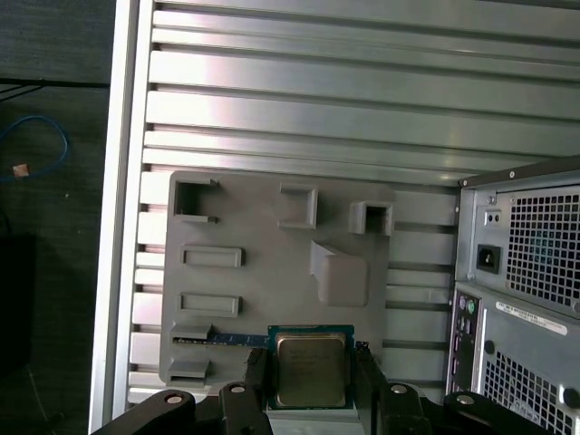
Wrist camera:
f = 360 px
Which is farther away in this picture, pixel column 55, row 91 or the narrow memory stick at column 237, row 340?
Pixel column 55, row 91 is deeper.
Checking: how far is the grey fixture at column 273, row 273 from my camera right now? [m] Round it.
It's about 0.35 m away.
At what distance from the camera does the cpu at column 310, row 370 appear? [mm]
Around 152 mm.
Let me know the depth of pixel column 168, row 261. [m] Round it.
0.34 m, roughly.
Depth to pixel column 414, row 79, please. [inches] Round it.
That's 14 in.
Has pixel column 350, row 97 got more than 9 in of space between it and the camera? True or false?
true
